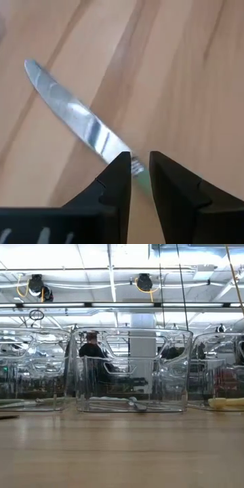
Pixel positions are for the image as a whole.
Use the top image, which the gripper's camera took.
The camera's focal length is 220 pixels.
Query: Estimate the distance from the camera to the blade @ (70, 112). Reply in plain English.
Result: Along the camera's viewing axis, the blade @ (70, 112) is 14.7 cm out.
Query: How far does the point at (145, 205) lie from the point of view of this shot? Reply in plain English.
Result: In this image, the depth of the point at (145, 205) is roughly 13.4 cm.
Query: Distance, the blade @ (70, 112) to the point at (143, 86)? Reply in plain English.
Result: The real-world distance between the blade @ (70, 112) and the point at (143, 86) is approximately 5.6 cm.
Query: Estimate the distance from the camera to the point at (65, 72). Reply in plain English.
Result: The range from the camera to the point at (65, 72) is 16.0 cm.
